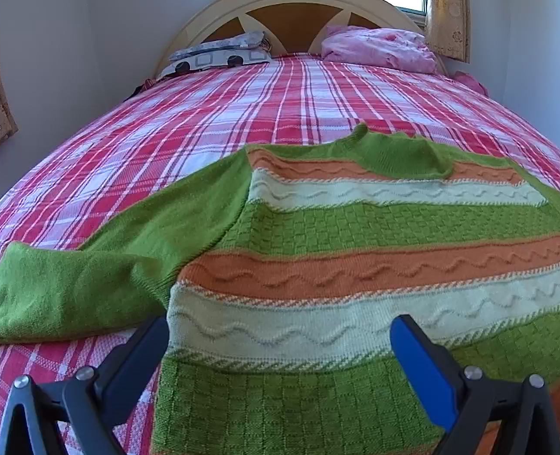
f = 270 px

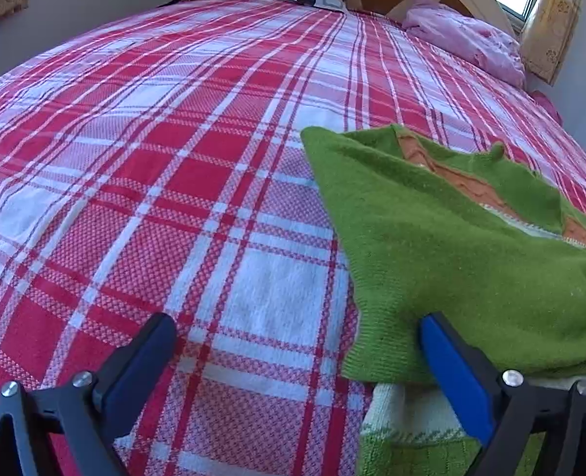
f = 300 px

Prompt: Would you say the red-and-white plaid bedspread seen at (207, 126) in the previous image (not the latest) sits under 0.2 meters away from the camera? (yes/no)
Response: no

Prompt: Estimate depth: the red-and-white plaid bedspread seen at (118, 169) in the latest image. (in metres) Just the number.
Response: 0.167

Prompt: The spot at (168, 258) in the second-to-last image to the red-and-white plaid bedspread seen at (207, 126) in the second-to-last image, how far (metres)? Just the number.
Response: 0.280

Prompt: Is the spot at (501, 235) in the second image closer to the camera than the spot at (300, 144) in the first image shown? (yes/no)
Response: yes

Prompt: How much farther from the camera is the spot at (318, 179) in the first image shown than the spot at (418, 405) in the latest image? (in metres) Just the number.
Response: 0.145

